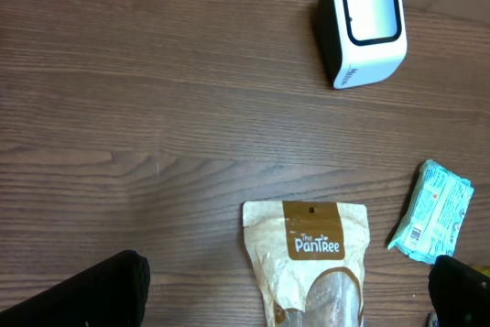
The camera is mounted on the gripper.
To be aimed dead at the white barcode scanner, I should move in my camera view up.
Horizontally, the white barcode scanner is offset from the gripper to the right.
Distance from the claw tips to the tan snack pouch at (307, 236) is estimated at 22.6 centimetres.
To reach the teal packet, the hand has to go right.
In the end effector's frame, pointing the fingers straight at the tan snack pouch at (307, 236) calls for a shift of 2.2 centimetres to the right and 13.7 centimetres down.
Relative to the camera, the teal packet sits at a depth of 35.9 centimetres.
